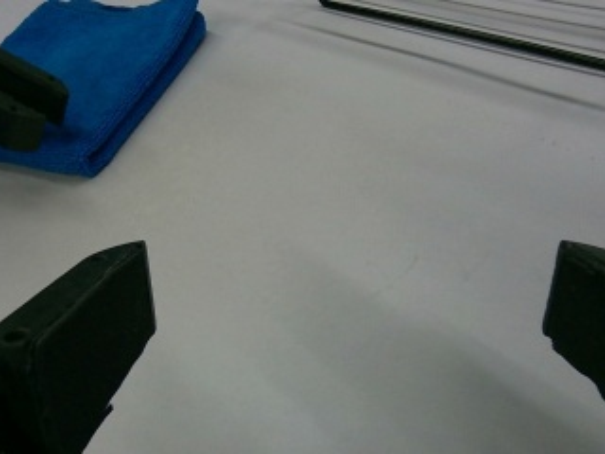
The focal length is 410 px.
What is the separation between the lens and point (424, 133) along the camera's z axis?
7.40 inches

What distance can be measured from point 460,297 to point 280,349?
64 millimetres

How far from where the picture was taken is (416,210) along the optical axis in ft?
0.537

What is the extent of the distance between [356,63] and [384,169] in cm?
8.5

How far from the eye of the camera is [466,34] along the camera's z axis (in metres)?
0.225

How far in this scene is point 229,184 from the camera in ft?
0.645

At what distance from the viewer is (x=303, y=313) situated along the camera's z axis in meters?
0.148

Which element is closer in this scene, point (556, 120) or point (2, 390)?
point (2, 390)

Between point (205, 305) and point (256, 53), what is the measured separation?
17.5 cm

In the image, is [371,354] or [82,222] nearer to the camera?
[371,354]

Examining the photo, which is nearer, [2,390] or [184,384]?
[2,390]

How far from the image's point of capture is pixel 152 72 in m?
0.248

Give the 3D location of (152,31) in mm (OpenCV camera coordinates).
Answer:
(-101, -131, 275)

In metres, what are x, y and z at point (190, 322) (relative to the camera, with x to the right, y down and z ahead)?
(-0.043, 0.036, 0.157)

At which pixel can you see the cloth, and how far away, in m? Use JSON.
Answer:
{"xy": [123, 65], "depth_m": 0.262}

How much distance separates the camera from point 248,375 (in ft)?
0.457

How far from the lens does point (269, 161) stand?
0.654ft
